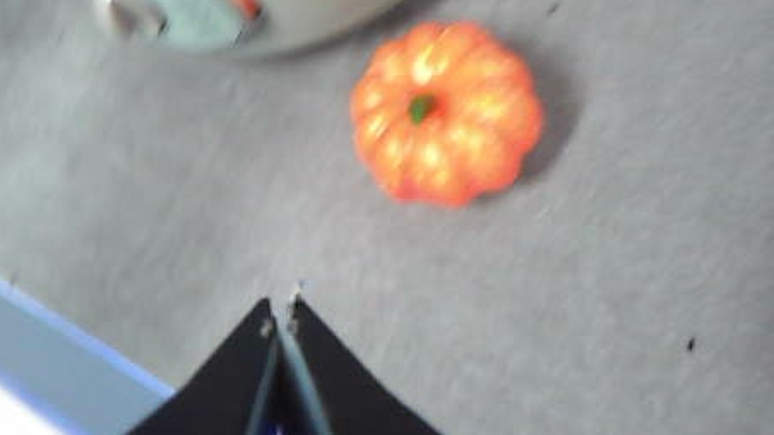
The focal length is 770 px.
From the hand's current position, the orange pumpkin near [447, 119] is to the right.
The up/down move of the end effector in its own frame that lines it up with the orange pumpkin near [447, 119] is 1 inch down.
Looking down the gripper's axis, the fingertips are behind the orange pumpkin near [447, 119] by 8 inches.
